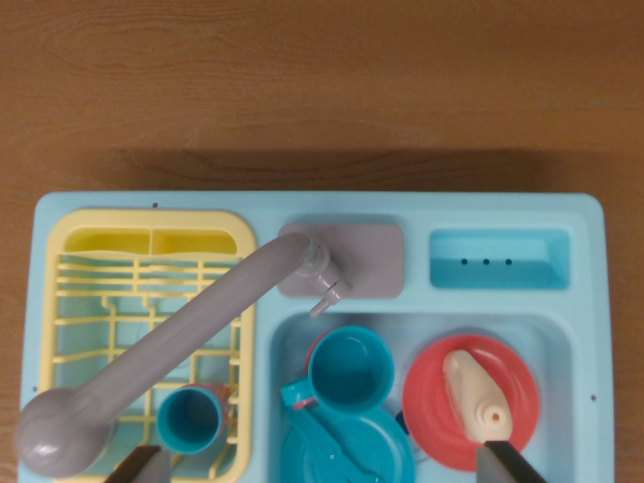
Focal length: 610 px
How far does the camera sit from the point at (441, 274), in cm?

45.5cm

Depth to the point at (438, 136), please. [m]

0.523m

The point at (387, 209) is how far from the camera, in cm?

41.9cm

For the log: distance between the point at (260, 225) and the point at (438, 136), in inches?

7.6in

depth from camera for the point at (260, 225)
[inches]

16.5in

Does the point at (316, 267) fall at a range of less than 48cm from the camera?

Yes

